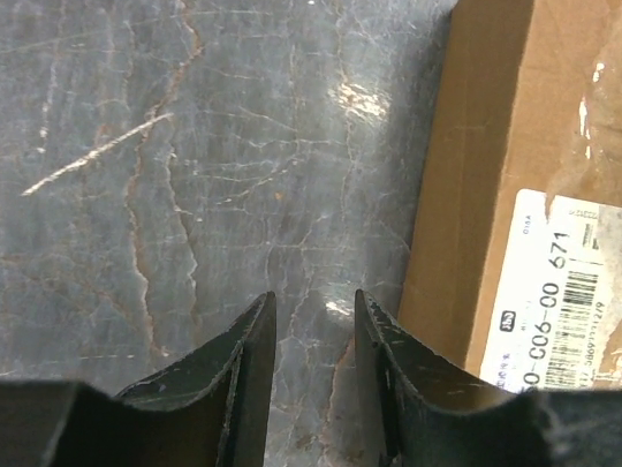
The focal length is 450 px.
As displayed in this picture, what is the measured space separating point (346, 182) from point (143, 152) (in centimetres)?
8.7

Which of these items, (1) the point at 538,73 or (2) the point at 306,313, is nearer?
(1) the point at 538,73

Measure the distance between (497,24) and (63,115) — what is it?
0.548ft

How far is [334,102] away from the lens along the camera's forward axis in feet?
0.646

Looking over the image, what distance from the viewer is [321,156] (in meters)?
0.198

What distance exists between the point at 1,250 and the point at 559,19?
21.8cm

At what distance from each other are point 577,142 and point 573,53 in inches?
1.02

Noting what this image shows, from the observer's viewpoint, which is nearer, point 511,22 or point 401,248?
point 511,22

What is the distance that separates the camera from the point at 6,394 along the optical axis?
0.036 m

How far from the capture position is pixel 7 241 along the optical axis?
7.31 inches

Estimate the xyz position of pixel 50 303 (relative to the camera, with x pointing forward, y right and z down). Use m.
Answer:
(0.190, -0.110, 0.030)

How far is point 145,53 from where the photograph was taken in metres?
0.186

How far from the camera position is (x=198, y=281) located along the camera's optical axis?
19.6 centimetres

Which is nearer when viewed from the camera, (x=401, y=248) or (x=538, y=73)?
(x=538, y=73)

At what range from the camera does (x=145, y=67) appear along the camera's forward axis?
0.613 ft

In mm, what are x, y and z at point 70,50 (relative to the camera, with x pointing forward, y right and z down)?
(183, -96, -73)

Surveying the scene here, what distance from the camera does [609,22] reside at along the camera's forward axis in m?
0.133

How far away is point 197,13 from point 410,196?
119mm

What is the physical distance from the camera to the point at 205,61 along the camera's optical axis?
0.621 ft

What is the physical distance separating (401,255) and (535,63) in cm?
9.9

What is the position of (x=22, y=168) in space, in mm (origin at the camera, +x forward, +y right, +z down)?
(184, -117, -26)
